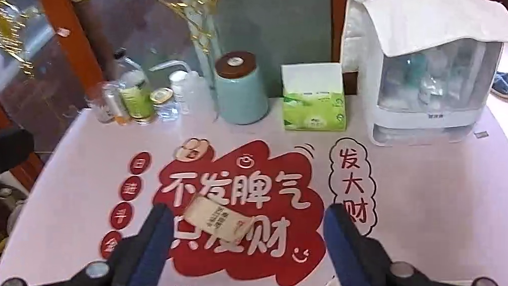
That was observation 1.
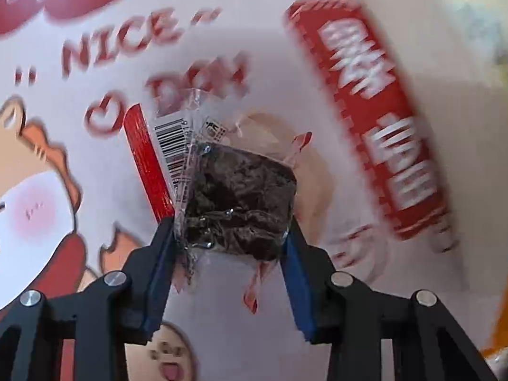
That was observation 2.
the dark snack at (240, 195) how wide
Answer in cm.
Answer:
I'd say 3.7 centimetres.
